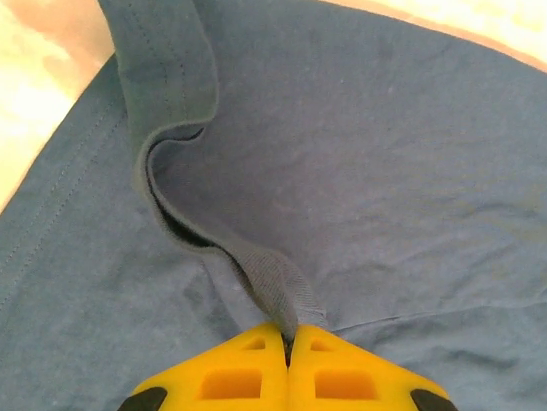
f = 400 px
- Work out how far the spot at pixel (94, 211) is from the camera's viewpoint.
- Roughly 17.1 cm.
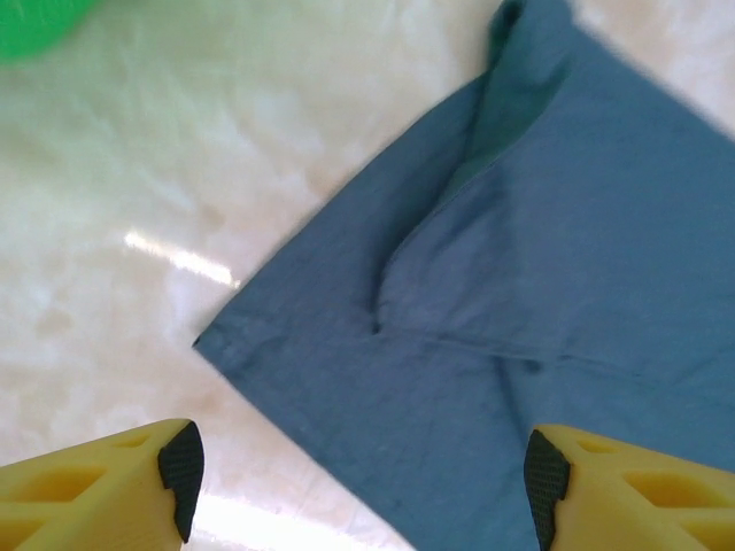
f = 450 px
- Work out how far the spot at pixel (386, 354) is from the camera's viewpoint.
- Roughly 21.5 cm.
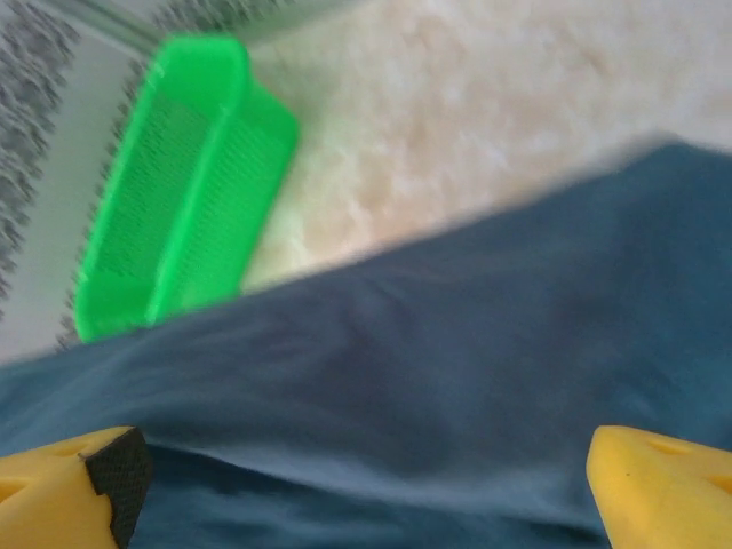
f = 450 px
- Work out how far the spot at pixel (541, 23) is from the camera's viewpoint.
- Roughly 30.3 cm.
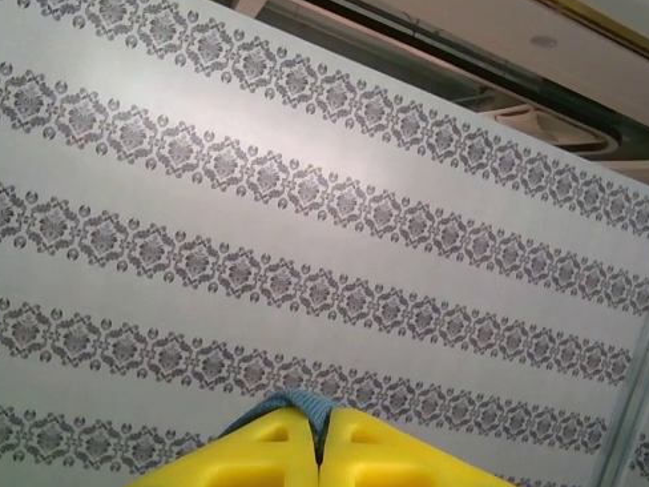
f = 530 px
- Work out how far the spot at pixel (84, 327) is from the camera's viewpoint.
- Roughly 65.4 cm.
